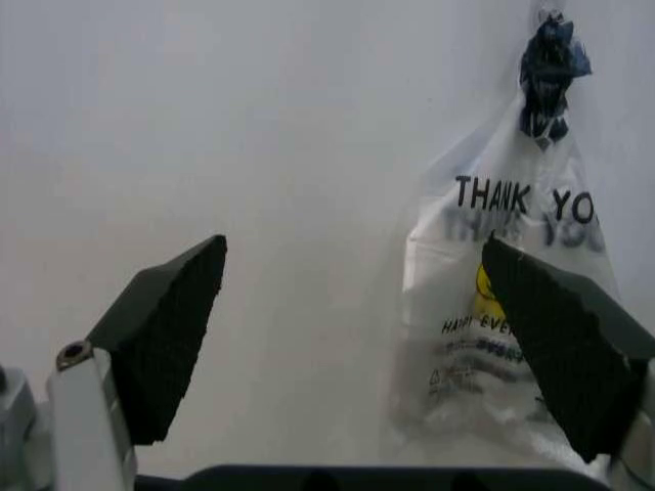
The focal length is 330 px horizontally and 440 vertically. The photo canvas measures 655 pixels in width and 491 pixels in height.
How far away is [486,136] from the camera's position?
1.422 ft

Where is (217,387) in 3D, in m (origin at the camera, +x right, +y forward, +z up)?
(-0.171, 0.519, -0.164)

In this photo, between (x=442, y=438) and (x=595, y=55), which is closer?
(x=595, y=55)

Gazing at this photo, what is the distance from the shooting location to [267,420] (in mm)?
531

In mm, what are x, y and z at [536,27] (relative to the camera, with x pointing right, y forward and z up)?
(260, 409, 204)

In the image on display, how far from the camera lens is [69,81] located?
42.7cm

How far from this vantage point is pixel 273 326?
0.50 metres

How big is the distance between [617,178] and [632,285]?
5.01 inches

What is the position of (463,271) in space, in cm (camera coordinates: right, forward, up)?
(17.9, 43.7, -2.4)

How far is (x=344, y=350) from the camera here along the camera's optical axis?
0.50 metres

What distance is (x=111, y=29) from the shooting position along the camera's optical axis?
413 millimetres

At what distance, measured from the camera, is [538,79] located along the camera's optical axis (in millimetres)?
395

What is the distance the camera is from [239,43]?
416 mm

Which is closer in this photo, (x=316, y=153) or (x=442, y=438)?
(x=316, y=153)

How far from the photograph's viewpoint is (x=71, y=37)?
41.5 centimetres

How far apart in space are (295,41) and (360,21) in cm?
8.3

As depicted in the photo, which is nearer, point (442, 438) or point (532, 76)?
point (532, 76)

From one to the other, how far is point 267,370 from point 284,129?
27.2cm

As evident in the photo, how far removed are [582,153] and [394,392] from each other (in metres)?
0.35

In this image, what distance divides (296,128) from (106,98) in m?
0.25

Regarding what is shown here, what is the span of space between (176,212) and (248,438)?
29.1 cm
